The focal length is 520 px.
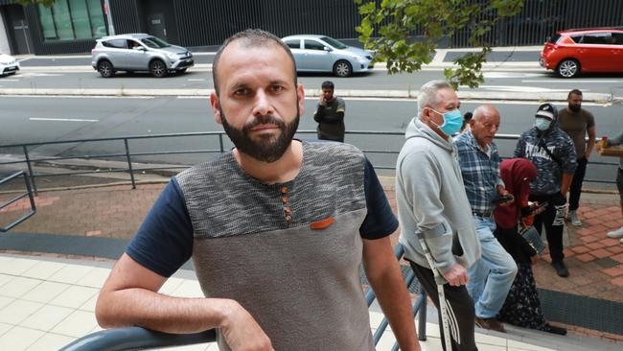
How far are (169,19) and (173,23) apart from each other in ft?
1.22

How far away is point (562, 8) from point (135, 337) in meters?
24.7

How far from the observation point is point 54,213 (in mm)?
8070

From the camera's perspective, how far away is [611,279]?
5309 mm

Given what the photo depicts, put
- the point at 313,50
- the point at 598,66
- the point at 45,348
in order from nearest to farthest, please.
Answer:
1. the point at 45,348
2. the point at 598,66
3. the point at 313,50

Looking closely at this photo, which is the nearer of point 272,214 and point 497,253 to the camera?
point 272,214

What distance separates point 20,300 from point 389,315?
14.8 feet

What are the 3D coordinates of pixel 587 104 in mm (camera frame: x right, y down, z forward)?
(6979, -1808, 13281)

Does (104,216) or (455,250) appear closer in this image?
(455,250)

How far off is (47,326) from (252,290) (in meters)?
3.95

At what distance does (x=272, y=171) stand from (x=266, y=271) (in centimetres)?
31

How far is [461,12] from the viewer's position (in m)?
4.77

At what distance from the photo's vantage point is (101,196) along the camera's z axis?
8.79m

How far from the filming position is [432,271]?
3467 millimetres

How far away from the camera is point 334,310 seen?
1.66m

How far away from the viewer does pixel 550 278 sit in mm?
5391

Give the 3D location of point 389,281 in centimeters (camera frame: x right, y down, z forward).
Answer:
(29, 40, 197)

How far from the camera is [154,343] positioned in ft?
4.79

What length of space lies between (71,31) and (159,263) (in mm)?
33831

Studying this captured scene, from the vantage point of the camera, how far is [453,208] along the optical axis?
3432 mm

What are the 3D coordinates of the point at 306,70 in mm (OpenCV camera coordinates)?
(-199, -3959, 19781)

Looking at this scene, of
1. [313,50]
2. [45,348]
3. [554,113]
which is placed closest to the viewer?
[45,348]

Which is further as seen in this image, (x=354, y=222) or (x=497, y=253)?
(x=497, y=253)
